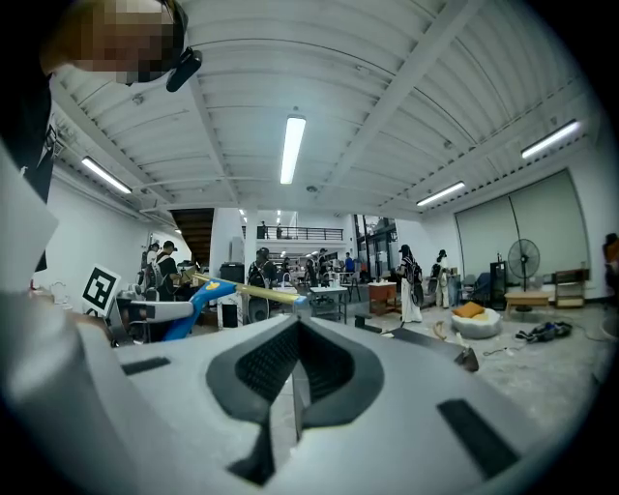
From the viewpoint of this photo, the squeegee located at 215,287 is 0.23 m away.
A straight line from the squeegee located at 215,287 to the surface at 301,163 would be 2.47 m long.
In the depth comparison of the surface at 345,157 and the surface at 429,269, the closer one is the surface at 345,157.
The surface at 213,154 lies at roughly 1.63 m from the camera.
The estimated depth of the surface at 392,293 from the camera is 3.18 m.
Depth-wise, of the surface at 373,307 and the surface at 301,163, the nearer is the surface at 301,163.
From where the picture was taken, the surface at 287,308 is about 3.10 m away.
